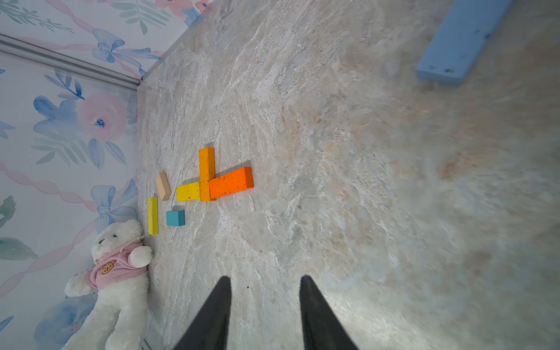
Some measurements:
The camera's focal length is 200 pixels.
Input: Pixel 54,276 is how far from pixel 172,200? Answer in mm.
Output: 403 mm
Input: Checking: how far is pixel 153,124 from my camera right now? Answer in mm.
Output: 535 mm
Input: Work out whether pixel 172,200 or pixel 311,148 is the more distant one.
Output: Pixel 172,200
Input: is pixel 163,90 more distant from the lens than pixel 292,96
Return a boolean.
Output: True
